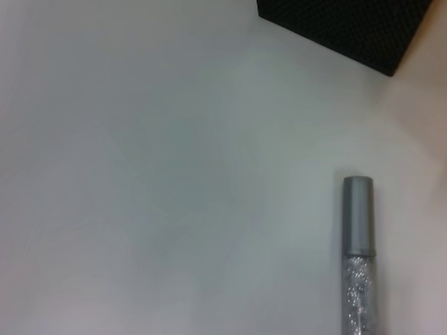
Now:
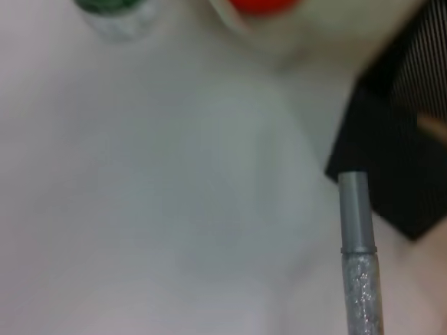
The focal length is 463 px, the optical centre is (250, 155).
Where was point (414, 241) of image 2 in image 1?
[391, 74]
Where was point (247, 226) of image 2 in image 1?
[169, 105]
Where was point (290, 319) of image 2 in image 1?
[246, 207]
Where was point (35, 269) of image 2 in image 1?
out of view
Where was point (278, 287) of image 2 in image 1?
[224, 172]
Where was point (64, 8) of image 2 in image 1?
out of view
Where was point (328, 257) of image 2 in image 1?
[282, 119]
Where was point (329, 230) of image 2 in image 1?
[278, 85]
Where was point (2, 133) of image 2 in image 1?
out of view
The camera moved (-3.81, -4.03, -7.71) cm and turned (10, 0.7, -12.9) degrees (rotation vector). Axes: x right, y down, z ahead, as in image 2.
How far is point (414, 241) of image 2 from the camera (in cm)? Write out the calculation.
Same point in image 1: (391, 74)
Lens distortion: small
Without the rotation = (391, 74) rotated by (-10, -0.7, 12.9) degrees = (389, 187)
Shift in y = 187 - 241 = -54 px
Pixels from centre = 187 - 155 = 32 px
Depth = (focal length · move down - pixels from centre · move ahead) / shift = (463 · (-4.03) - 32 · (-7.71)) / (-54) = (-1865.89 - (-246.72)) / (-54) = -1619.17 / (-54) = 30.0 cm
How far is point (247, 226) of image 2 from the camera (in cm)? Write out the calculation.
Same point in image 1: (169, 105)
Lens distortion: small
Without the rotation = (169, 105) rotated by (-10, -0.7, 12.9) degrees = (168, 168)
Shift in x = 168 - 247 = -79 px
Pixels from centre = 168 - 250 = -82 px
Depth = (focal length · move right - pixels from centre · move ahead) / shift = (463 · (-3.81) - (-82) · (-7.71)) / (-79) = (-1764.03 - 632.22) / (-79) = -2396.25 / (-79) = 30.3 cm
